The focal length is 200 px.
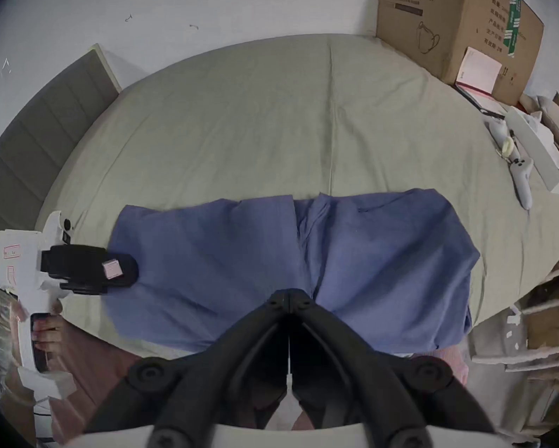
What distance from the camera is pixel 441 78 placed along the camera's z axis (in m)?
0.38

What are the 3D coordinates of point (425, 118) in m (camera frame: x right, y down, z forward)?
(0.289, -0.203, 0.286)

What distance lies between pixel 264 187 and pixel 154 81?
2.928ft

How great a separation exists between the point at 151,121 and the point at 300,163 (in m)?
0.43

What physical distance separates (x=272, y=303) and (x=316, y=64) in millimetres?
596

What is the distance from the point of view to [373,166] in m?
0.25

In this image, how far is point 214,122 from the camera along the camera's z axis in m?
0.34

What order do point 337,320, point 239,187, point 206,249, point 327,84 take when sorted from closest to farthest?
point 337,320
point 206,249
point 239,187
point 327,84

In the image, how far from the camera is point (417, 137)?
26.5cm

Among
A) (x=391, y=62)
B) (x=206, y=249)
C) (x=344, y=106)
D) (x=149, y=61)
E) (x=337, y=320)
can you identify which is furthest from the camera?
(x=149, y=61)

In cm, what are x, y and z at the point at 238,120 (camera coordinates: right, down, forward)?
(-7.8, -19.1, 33.4)

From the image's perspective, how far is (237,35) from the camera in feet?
2.21

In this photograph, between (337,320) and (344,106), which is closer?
(337,320)

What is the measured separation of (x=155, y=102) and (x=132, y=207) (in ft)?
1.42

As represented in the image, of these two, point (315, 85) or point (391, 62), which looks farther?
point (391, 62)

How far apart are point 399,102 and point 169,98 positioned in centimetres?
61.2

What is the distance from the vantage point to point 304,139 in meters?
0.29

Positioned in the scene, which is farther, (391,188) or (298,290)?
(391,188)

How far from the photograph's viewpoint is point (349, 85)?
1.170ft

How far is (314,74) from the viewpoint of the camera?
1.305 ft

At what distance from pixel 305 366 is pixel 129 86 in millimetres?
1384

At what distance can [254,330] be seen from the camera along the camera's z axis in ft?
0.24

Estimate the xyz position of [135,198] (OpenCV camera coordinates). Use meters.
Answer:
(-0.249, -0.039, 0.285)
